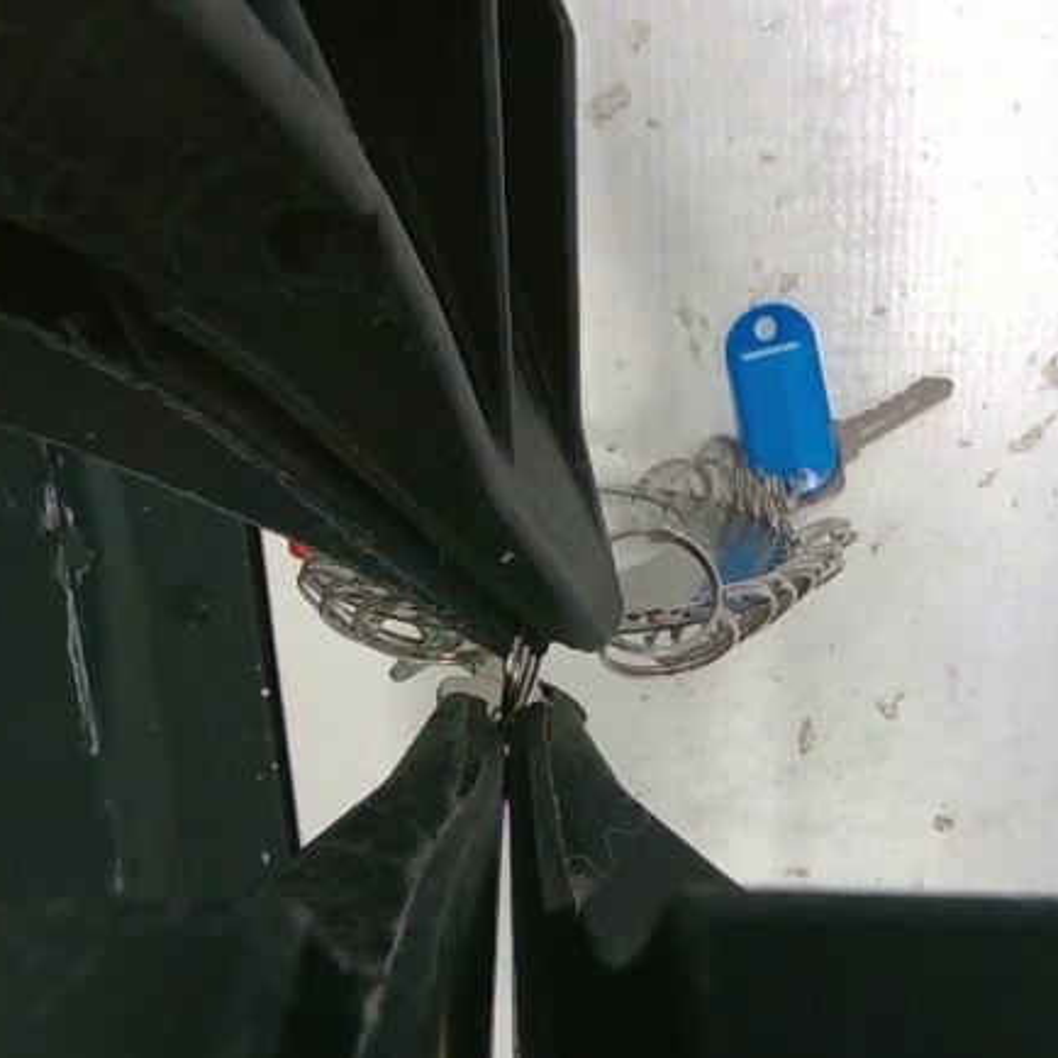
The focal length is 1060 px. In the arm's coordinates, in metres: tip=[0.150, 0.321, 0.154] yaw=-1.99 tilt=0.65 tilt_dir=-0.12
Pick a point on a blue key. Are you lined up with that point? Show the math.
Blue key: at (773, 354)
Where the gripper would land if lowered vertically: (632, 515)
Error right in the image ≈ 0.035 m
Error up in the image ≈ 0.043 m
Image right, in the arm's axes = (cos(yaw), sin(yaw)) = (cos(-1.99), sin(-1.99)) = (-0.407, -0.913)
Image up, in the arm's axes = (-sin(yaw), cos(yaw)) = (0.913, -0.407)
Move = error right * image right + error up * image up = 0.035 * (-0.407, -0.913) + 0.043 * (0.913, -0.407) = (0.025, -0.049) m
Target = tip + move = (0.150, 0.321) + (0.025, -0.049) = (0.175, 0.272) m
Distance to move = sqrt(0.025^2 + (-0.049)^2) = 0.055 m
Lined up (within 0.02 m)? 0.055 >= 0.02, so no
